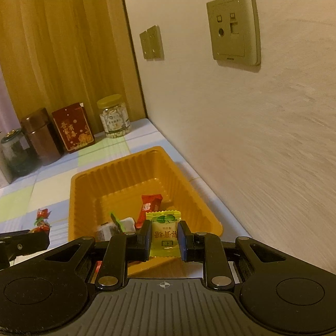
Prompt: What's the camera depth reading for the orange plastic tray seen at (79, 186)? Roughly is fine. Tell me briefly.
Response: Approximately 38 cm.

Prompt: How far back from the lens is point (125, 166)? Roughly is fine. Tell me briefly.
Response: 42 cm.

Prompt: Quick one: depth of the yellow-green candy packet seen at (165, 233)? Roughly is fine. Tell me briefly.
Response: About 13 cm from the camera.

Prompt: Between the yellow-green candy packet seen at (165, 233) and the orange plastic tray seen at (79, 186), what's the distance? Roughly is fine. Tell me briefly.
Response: roughly 31 cm

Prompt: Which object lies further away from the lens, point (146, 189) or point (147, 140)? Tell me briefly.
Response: Point (147, 140), by depth.

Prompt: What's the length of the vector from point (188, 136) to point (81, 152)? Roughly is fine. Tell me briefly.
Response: approx 40 cm

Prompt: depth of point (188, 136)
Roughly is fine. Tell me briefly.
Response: Point (188, 136) sits about 43 cm away.

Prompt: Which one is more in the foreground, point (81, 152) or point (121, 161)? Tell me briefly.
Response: Closer: point (121, 161)

